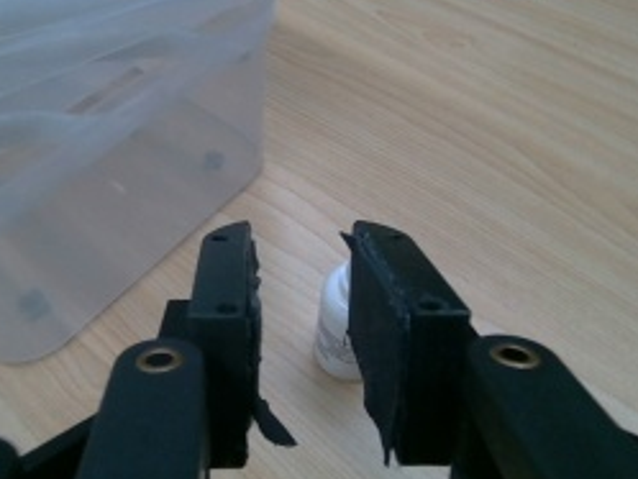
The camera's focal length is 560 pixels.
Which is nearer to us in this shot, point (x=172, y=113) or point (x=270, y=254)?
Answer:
point (x=172, y=113)
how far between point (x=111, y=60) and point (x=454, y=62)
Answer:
approximately 252 mm
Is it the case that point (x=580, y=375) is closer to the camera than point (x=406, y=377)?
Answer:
no
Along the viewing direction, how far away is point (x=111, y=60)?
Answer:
approximately 173 mm
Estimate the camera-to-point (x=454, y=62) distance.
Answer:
approximately 366 mm
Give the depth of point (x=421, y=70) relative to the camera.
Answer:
approximately 359 mm
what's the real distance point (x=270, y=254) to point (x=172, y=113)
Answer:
approximately 90 mm
